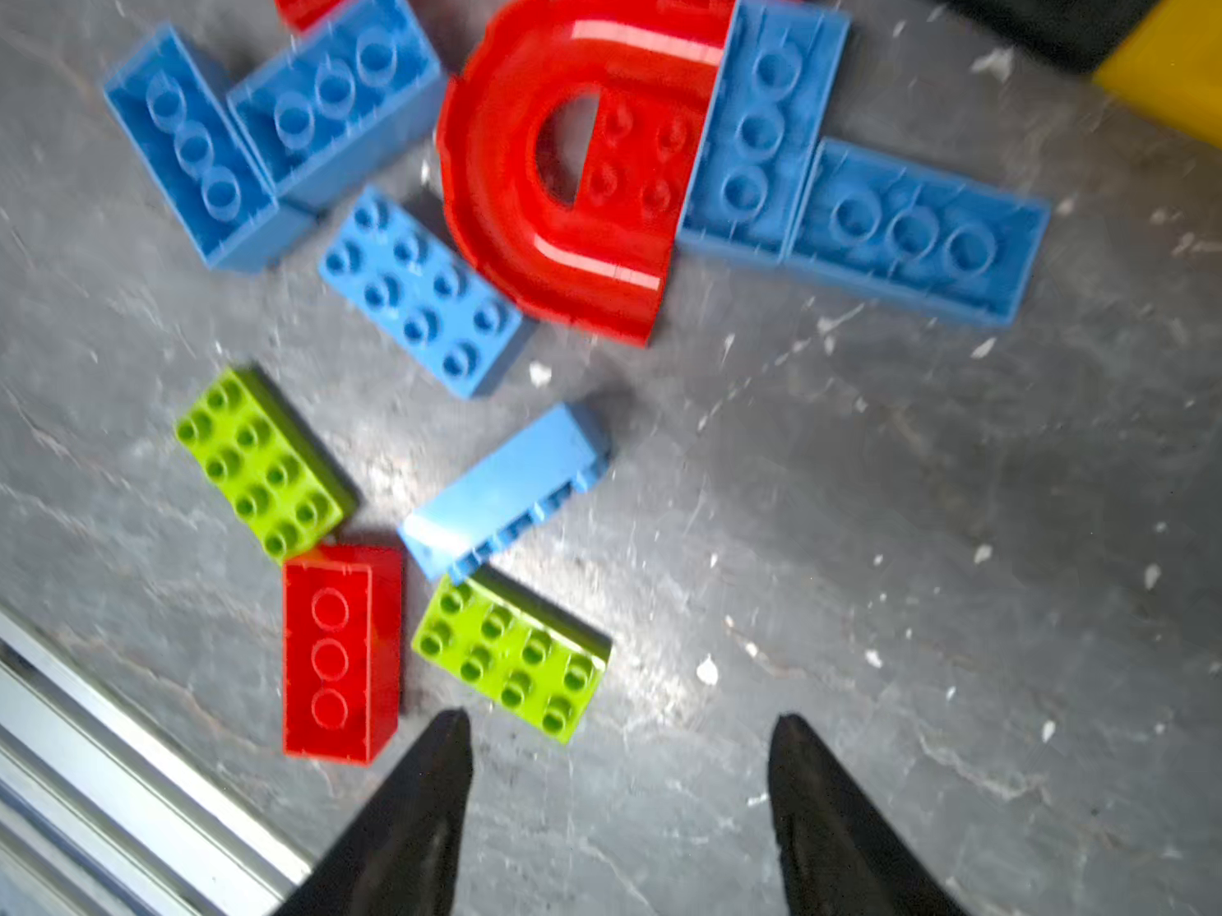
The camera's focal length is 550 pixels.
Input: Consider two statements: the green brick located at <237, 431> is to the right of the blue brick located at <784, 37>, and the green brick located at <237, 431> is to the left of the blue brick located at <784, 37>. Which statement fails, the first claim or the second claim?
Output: The first claim.
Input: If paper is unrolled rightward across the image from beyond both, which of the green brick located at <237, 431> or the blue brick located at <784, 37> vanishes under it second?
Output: The blue brick.
